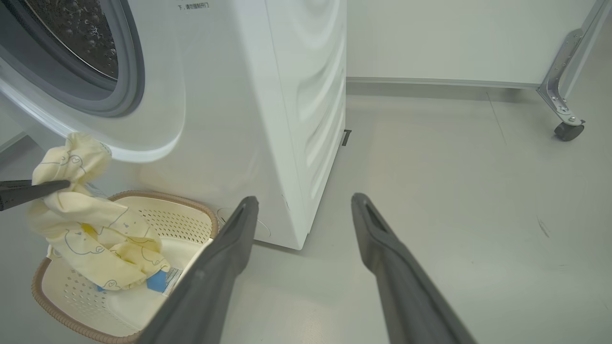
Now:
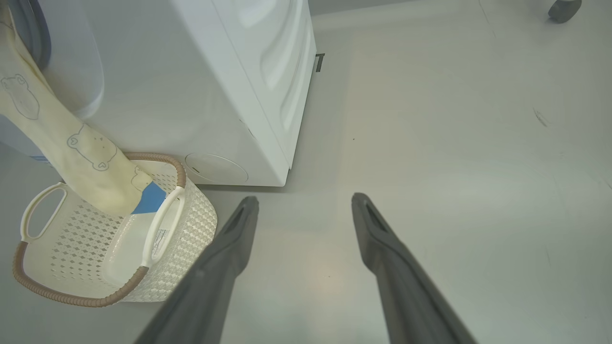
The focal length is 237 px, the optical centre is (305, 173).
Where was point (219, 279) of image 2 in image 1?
on the gripper
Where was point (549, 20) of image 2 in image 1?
[554, 136]
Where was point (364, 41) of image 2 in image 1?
[388, 126]
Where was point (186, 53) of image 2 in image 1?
[260, 142]
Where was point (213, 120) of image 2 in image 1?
[260, 188]
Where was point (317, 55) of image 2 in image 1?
[345, 131]
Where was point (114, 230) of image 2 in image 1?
hidden
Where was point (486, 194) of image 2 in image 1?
[491, 295]
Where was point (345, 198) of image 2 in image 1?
[357, 274]
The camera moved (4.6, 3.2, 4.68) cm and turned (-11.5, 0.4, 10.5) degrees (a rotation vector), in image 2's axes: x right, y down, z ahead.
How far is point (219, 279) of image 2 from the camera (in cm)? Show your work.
Match in image 1: it moves with the camera, so can't triangulate
Depth ≈ 7.0 cm
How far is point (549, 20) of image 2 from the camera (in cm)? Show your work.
Match in image 1: (554, 136)
Lens distortion: too large to triangulate
Depth ≈ 54.6 cm
